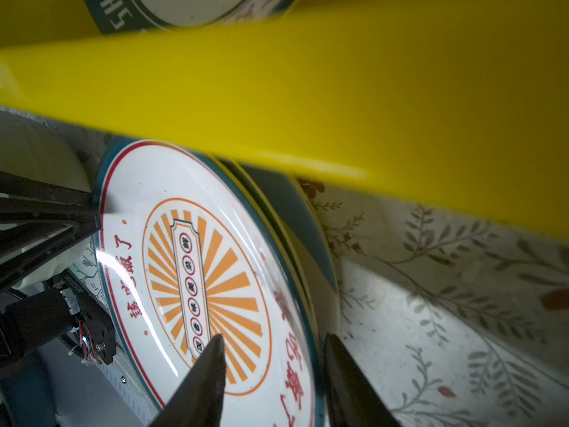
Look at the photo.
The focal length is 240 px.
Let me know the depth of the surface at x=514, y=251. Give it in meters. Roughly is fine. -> about 0.09 m
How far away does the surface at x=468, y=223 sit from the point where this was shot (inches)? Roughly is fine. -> about 4 in
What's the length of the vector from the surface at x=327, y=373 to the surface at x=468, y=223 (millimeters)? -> about 77 mm
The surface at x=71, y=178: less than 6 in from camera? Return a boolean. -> false
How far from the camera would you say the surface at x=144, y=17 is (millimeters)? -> about 134 mm
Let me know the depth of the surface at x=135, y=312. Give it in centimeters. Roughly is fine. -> about 20 cm
